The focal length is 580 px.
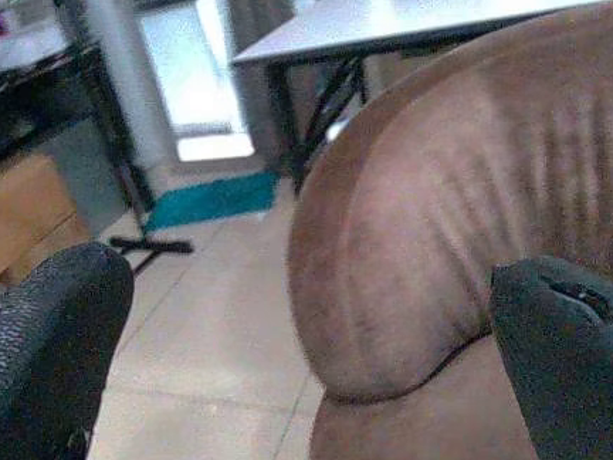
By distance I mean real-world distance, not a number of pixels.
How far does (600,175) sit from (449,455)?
1.256 ft

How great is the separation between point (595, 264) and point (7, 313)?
2.597 ft

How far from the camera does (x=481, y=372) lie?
0.727 meters

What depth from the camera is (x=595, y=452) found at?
7.4 centimetres

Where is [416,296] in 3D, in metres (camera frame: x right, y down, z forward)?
(0.131, 0.079, 0.703)

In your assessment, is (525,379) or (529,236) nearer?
(525,379)

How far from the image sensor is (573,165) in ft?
2.414

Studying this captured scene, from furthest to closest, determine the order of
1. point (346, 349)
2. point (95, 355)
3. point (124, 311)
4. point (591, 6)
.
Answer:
point (591, 6) > point (346, 349) > point (124, 311) > point (95, 355)

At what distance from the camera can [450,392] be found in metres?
0.707

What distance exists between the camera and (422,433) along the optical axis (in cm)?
65.7

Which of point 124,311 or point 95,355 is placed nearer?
point 95,355

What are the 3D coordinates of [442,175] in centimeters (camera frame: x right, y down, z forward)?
(16.7, -6.7, 72.7)

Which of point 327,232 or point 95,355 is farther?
point 327,232

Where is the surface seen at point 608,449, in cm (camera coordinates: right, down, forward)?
(3.6, 2.6, 7.1)

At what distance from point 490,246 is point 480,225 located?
0.032m

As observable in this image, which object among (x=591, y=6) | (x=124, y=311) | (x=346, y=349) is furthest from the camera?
(x=591, y=6)

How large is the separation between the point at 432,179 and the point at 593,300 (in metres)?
0.654

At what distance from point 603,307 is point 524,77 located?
29.19 inches

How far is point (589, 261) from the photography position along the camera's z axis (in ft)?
2.470

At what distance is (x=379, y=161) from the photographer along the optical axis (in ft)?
2.327

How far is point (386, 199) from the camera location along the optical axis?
693 millimetres

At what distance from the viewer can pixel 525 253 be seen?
2.519 feet

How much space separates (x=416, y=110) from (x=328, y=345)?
1.038 ft
